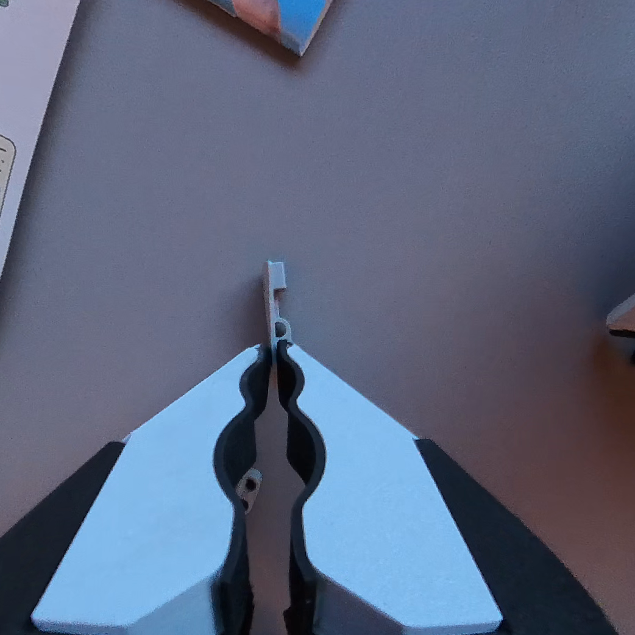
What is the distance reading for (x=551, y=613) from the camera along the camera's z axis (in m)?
0.06

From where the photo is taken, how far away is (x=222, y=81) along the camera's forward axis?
16.1 centimetres

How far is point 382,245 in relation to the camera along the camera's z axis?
0.534ft

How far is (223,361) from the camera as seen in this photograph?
0.17 meters

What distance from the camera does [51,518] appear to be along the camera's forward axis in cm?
7.2

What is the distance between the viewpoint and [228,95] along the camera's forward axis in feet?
0.53

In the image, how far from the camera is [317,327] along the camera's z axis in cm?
16.4

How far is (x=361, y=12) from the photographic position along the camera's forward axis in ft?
0.53

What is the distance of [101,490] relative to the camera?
7.8cm
